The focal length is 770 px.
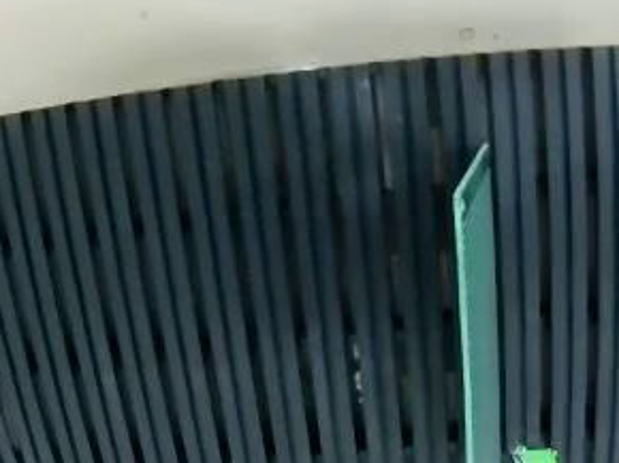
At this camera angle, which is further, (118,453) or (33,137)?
(118,453)

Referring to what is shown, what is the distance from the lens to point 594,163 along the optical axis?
8.97 inches

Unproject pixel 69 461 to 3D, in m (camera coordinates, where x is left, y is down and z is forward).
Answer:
(0.087, 0.082, 0.263)

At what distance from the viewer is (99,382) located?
0.839 ft

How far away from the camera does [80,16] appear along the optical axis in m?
0.247

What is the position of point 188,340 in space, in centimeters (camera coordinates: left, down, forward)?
(3.9, 3.5, 24.8)

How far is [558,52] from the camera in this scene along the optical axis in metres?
0.220

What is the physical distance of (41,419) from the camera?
0.851ft

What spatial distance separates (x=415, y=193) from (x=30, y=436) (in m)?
0.162

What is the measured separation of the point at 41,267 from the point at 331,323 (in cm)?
9.7

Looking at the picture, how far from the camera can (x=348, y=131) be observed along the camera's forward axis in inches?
9.02

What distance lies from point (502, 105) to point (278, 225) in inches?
3.03

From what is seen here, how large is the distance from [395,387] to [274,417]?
4.2 centimetres

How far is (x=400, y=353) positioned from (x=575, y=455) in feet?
0.239

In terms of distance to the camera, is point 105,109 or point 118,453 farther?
point 118,453

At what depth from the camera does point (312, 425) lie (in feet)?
0.843

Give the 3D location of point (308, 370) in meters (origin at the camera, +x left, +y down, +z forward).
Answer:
(0.000, 0.046, 0.252)

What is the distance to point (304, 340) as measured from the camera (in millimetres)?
250

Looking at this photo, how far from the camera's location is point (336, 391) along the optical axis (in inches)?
9.88

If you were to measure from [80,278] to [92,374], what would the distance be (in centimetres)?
3.3
